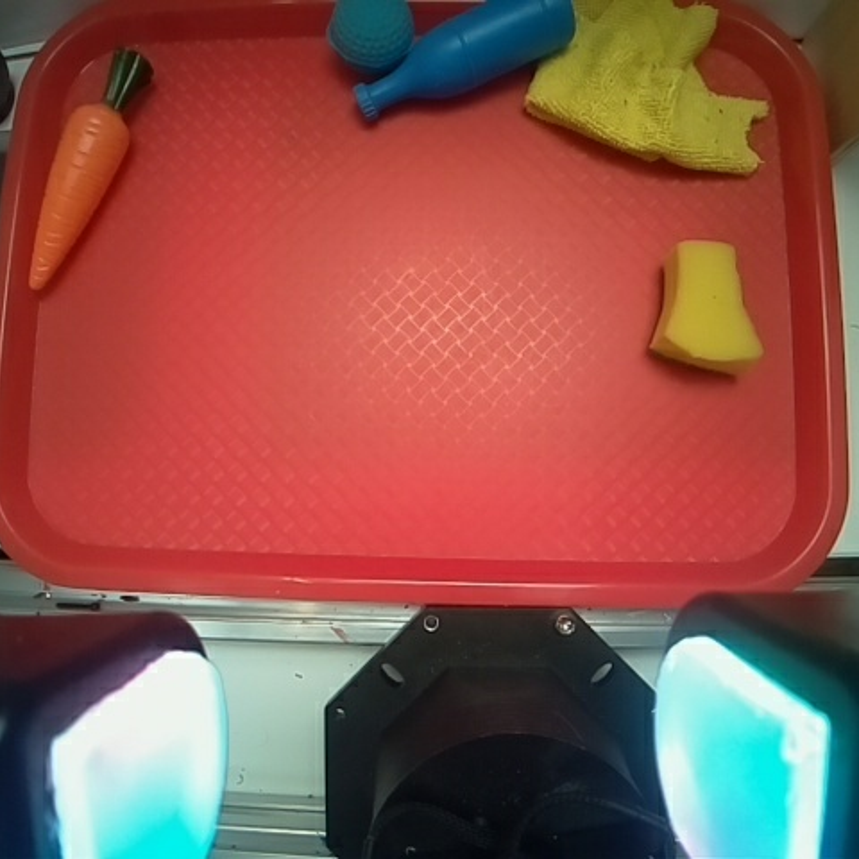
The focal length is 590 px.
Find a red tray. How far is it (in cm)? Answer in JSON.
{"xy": [408, 573], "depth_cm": 28.1}
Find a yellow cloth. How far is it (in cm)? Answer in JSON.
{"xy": [646, 86], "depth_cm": 28.7}
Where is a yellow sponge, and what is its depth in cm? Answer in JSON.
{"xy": [704, 308], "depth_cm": 27.5}
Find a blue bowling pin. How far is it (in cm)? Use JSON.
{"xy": [466, 51], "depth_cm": 28.0}
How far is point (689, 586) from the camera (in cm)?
27.6
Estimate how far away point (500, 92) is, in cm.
30.7
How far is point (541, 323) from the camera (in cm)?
30.0
